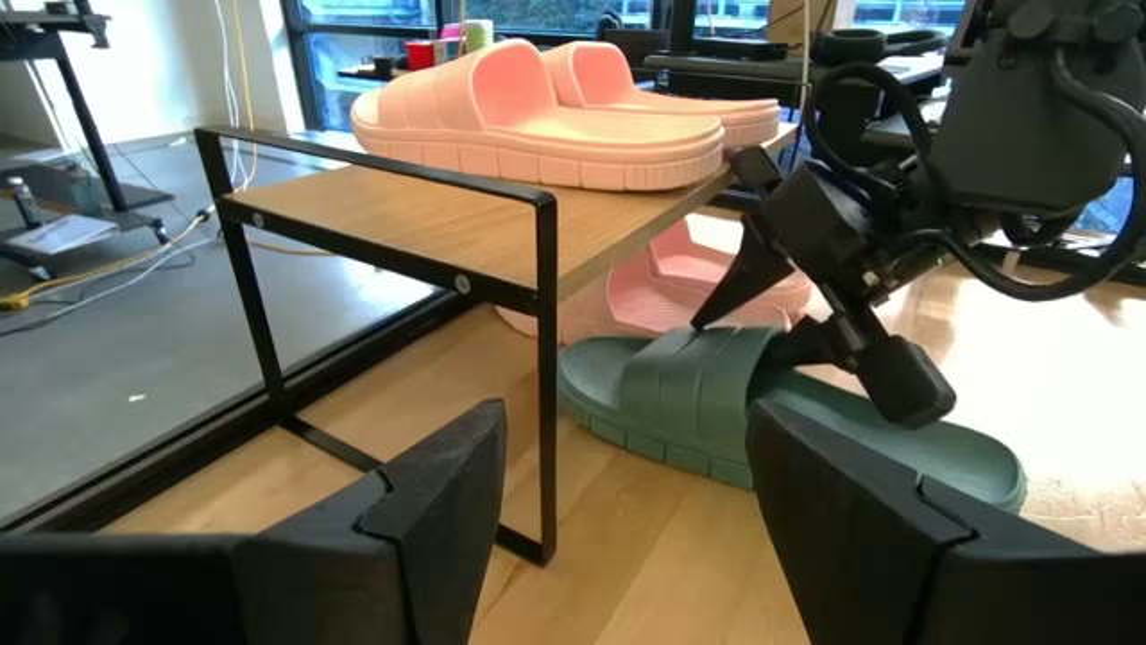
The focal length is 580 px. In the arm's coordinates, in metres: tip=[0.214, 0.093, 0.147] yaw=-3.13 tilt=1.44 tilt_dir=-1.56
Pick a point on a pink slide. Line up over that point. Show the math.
Pink slide: pixel (690, 278)
Where the gripper would land: below the image
Offset right in the image ~ 0.086 m
Offset up in the image ~ 0.362 m
Image right, in the arm's axes = (cos(yaw), sin(yaw)) = (cos(-3.13), sin(-3.13)) = (-1.000, -0.012)
Image up, in the arm's axes = (-sin(yaw), cos(yaw)) = (0.012, -1.000)
Move = offset right * image right + offset up * image up = 0.086 * (-1.000, -0.012) + 0.362 * (0.012, -1.000) = (-0.082, -0.363) m
New position = tip + move = (0.214, 0.093) + (-0.082, -0.363) = (0.132, -0.270) m
Length of the move = sqrt((-0.082)**2 + (-0.363)**2) = 0.372 m
Lined up before the move (within 0.02 m)? 0.372 >= 0.02, so no
